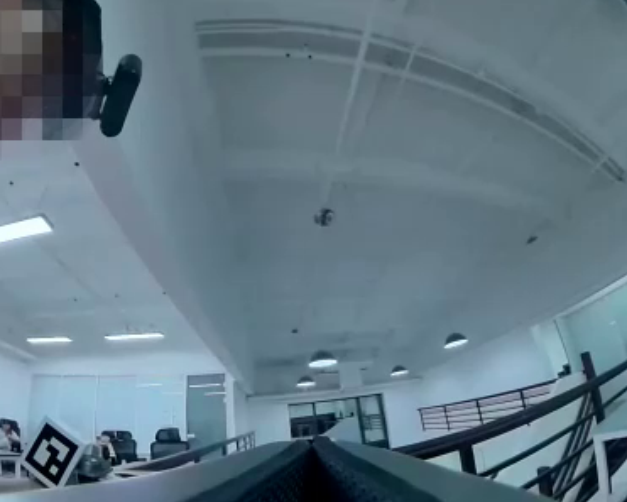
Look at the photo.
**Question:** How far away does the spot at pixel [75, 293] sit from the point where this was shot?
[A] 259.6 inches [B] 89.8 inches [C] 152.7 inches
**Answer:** [C] 152.7 inches

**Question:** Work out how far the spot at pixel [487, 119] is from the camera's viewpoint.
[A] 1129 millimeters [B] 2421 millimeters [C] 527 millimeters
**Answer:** [B] 2421 millimeters

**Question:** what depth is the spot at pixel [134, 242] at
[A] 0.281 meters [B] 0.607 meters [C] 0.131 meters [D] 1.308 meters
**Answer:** [D] 1.308 meters

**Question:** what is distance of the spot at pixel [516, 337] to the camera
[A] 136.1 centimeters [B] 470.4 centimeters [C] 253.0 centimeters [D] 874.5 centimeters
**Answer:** [B] 470.4 centimeters

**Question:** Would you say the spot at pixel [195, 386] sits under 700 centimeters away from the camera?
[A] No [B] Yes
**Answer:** [B] Yes

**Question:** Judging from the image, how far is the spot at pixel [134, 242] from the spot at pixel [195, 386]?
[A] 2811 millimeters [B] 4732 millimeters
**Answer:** [B] 4732 millimeters

